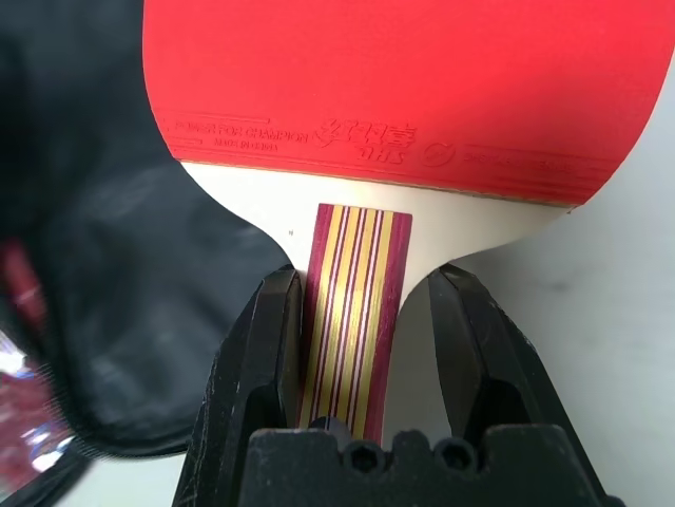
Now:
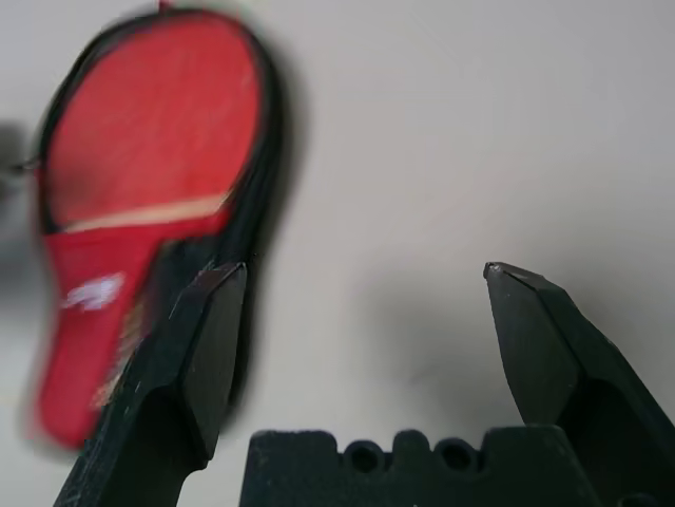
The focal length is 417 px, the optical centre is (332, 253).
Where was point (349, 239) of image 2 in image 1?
hidden
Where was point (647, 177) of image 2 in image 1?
out of view
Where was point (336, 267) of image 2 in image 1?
hidden
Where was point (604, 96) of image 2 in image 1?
out of view
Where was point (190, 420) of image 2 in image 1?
on the gripper
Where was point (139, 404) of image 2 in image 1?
on the gripper
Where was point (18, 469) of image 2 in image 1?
out of view
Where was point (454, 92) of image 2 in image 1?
out of view
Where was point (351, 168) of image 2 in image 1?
hidden
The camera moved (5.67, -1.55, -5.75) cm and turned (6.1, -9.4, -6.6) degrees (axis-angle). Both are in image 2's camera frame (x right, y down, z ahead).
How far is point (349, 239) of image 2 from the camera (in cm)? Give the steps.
Match in image 1: hidden, so can't triangulate
Depth ≈ 23.4 cm
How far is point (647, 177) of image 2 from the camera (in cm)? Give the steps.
Match in image 1: out of view, so can't triangulate
Depth ≈ 19.7 cm
